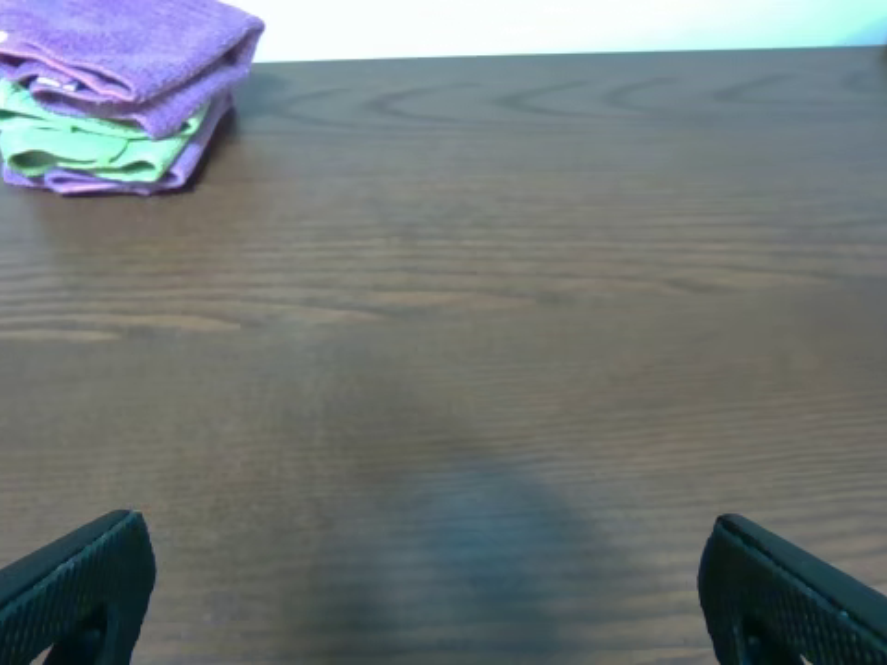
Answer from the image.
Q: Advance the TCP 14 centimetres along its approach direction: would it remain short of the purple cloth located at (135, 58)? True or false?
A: true
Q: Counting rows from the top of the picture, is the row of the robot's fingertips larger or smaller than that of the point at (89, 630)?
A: smaller
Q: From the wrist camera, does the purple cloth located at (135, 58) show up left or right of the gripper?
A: left
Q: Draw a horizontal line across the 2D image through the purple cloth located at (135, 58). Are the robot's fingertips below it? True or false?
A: true
